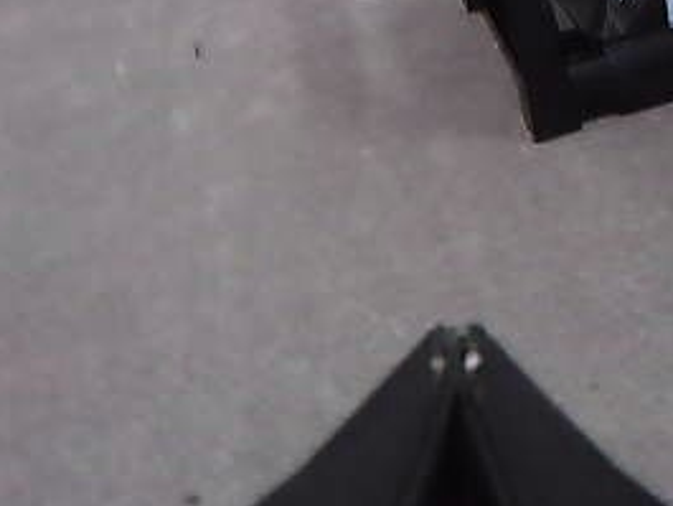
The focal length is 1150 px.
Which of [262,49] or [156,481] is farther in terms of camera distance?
[262,49]

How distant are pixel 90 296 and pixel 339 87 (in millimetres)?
125

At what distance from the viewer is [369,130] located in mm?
407

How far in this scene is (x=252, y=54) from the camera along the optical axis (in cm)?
47.7

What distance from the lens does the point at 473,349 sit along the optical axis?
124mm

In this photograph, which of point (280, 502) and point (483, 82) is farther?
point (483, 82)

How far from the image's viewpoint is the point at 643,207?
1.098 ft

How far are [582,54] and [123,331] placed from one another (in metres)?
0.169

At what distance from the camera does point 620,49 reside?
36.7 centimetres

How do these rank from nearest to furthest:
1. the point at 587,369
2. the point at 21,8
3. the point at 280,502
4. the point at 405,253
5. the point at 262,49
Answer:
the point at 280,502
the point at 587,369
the point at 405,253
the point at 262,49
the point at 21,8

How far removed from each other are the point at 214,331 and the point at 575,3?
0.171m

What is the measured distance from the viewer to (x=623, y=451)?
26.8 cm

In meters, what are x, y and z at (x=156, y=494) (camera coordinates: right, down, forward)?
(-0.044, 0.059, 0.299)

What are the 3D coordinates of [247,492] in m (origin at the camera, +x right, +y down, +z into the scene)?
(-0.021, 0.057, 0.291)

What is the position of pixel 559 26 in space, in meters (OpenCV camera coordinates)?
(0.076, -0.077, 0.383)

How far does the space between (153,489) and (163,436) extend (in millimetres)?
17

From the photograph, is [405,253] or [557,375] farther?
[405,253]

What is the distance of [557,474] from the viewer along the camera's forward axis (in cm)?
9.5

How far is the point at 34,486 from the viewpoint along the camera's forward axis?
0.313m

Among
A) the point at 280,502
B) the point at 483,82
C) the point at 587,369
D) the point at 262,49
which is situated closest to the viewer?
the point at 280,502

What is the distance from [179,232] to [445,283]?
0.100 metres

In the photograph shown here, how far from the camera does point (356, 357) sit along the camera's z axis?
318mm

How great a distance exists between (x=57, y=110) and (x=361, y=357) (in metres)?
0.218
